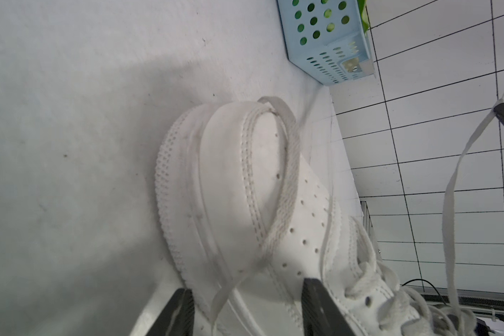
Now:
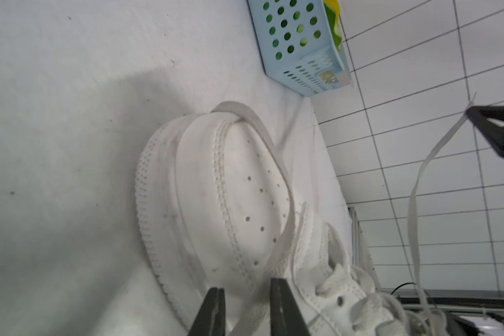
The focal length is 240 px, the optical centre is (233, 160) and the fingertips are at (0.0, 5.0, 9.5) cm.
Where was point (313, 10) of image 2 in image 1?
out of view
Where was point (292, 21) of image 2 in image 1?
[320, 5]
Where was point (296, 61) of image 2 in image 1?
[321, 47]
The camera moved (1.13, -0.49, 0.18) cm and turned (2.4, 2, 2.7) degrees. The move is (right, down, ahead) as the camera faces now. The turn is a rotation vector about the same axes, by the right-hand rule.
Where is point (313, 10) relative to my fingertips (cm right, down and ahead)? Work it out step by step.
Match in image 1: out of view, so can't triangulate
Depth by eye ≈ 25.3 cm
Right of the camera ≈ 8.4 cm
Down from the camera ≈ -14.8 cm
From the fingertips = (right, down, depth) - fingertips = (8.4, -14.8, 25.3) - (0.0, 5.0, 9.5) = (8.4, -19.8, 15.8) cm
Would the fingertips close on that exact spot? no
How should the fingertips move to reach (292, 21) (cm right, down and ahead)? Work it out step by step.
Match in image 1: (320, 5)
Lens distortion: small
With the camera's turn undone = (320, 5) rotated by (-2.4, -2, -2.7) degrees = (302, 17)
Parallax in x = 302 - 292 = 10 px
Pixels from centre = 302 - 233 = 69 px
Depth = (focal length · move right - pixels from centre · move ahead) / parallax = (240 · 1.13 - 69 · 0.18) / 10 = (271.2 - 12.42) / 10 = 258.78 / 10 = 25.9 cm
Right of the camera ≈ 6.3 cm
Down from the camera ≈ -14.0 cm
From the fingertips = (right, down, depth) - fingertips = (6.3, -14.0, 25.9) - (0.0, 5.0, 9.5) = (6.3, -19.0, 16.4) cm
Would the fingertips close on that exact spot? no
